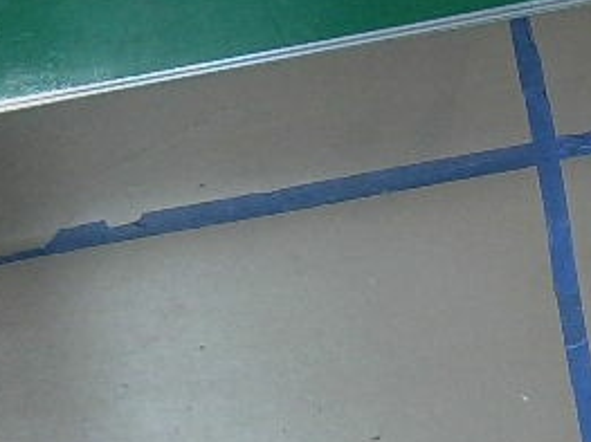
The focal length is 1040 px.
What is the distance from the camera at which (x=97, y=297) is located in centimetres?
47.0

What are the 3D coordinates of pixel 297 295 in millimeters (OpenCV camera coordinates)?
(1, 32, 457)

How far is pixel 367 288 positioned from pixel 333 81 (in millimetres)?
89

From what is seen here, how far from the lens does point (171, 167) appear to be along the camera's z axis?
464mm

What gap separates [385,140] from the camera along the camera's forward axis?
0.449 metres

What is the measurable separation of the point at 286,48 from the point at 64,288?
163mm

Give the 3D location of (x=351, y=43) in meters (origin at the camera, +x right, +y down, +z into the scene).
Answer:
(0.020, -0.062, 0.375)

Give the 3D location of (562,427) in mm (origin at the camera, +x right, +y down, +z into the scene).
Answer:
(116, 90, 441)

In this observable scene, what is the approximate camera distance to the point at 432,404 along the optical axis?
0.449 meters

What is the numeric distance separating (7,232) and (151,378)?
88 millimetres

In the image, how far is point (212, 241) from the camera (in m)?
0.462

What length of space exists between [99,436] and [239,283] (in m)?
0.093

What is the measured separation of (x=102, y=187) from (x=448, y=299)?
15.6 cm

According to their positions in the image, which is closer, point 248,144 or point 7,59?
point 7,59

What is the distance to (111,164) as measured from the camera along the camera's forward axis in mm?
468

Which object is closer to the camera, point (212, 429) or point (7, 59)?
point (7, 59)

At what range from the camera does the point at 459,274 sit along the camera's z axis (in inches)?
17.55

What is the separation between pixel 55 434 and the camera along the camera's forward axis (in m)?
0.475

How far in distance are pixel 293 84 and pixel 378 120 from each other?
3.9cm

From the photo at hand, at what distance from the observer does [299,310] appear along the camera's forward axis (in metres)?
0.457
